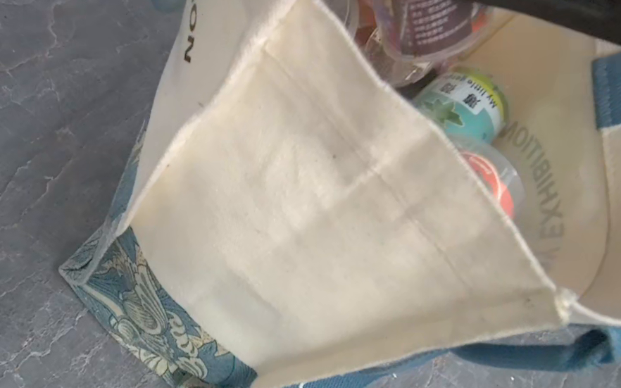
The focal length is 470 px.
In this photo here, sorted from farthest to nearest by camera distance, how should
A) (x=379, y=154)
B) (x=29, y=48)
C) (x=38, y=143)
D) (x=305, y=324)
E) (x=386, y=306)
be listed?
(x=29, y=48), (x=38, y=143), (x=305, y=324), (x=386, y=306), (x=379, y=154)

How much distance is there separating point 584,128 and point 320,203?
204mm

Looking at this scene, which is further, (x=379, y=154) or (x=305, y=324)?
(x=305, y=324)

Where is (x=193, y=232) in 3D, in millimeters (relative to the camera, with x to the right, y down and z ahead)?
(-51, 16, 198)

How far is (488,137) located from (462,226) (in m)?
0.208

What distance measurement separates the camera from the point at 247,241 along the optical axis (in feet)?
0.610

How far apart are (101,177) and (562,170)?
291 mm

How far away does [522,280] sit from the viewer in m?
0.154

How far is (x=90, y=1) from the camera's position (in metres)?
0.393

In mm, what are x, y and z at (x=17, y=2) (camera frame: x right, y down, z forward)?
(-237, -147, 357)

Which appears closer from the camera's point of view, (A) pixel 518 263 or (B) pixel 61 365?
(A) pixel 518 263

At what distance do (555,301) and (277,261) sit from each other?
0.284 feet

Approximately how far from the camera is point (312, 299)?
0.621 feet

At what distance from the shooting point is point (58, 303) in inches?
10.97

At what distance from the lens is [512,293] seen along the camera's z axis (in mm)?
155

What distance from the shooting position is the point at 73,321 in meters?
0.279

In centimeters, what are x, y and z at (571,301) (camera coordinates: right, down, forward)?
(7.0, 3.0, 15.3)

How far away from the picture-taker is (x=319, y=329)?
0.645 ft

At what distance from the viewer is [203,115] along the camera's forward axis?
0.157m

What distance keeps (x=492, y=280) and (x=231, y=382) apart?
0.161 metres

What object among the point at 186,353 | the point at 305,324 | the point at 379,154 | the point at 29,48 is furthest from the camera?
the point at 29,48

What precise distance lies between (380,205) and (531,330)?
0.053 meters

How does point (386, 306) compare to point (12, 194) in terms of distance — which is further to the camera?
point (12, 194)
